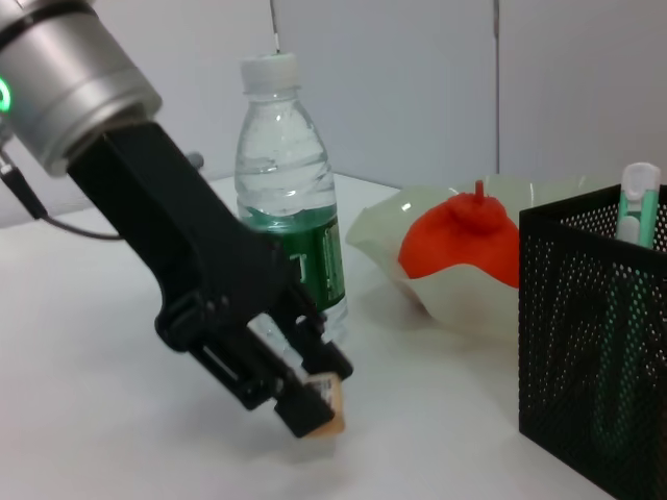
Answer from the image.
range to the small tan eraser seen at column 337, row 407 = 28.0 cm
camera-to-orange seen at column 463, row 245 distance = 41.3 cm
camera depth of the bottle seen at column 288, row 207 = 36.3 cm
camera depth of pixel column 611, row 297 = 23.2 cm
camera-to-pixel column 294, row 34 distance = 85.0 cm
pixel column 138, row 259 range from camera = 59.9 cm
